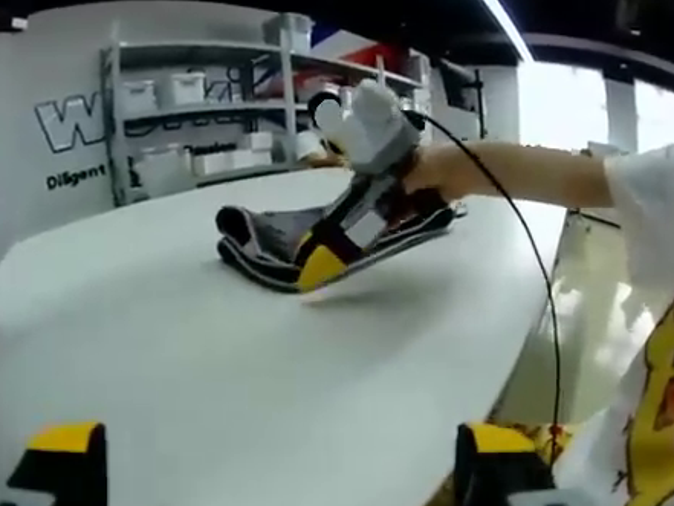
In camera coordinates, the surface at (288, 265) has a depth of 348 millimeters.
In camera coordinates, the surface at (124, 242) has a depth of 538 millimeters.
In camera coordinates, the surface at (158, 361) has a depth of 212 millimeters.
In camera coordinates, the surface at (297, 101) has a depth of 3361 millimeters.
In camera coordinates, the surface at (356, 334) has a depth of 255 millimeters.
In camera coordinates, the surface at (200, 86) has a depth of 1969 millimeters.
